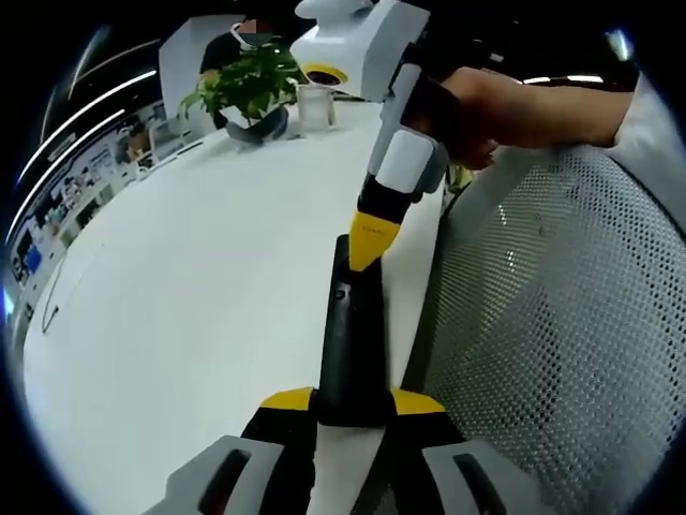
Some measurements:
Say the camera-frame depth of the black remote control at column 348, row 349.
4.7 inches.
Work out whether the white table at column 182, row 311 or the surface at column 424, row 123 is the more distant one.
The white table at column 182, row 311.
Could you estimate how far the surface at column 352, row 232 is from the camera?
5.2 inches.
